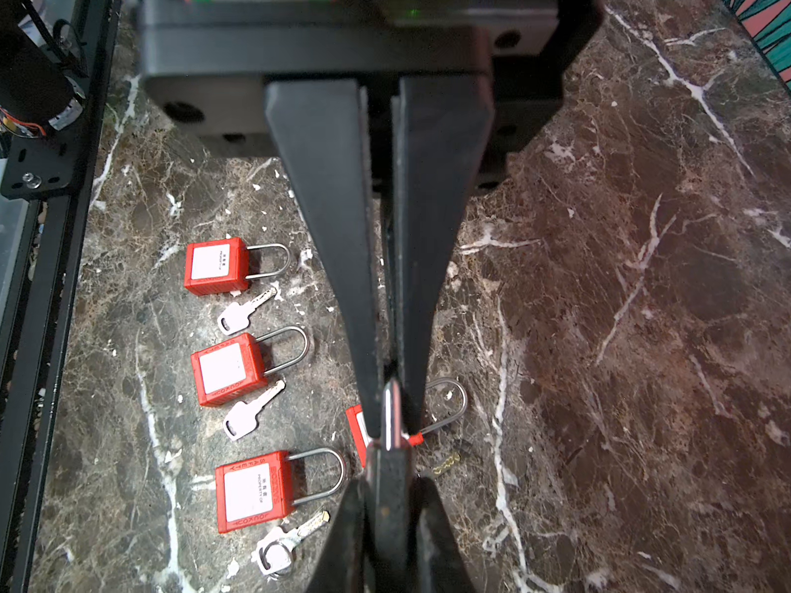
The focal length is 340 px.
Determine where the key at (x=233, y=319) lies with respect to the gripper's fingertips, reporting x, y, z in centimetres with camera axes x right, y down, z forward.
[-12.8, -3.8, 18.8]
where's the padlock shackle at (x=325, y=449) relative to the fingertips? xyz in centimetres, axes x right, y down, z forward
[-4.2, 4.6, 14.4]
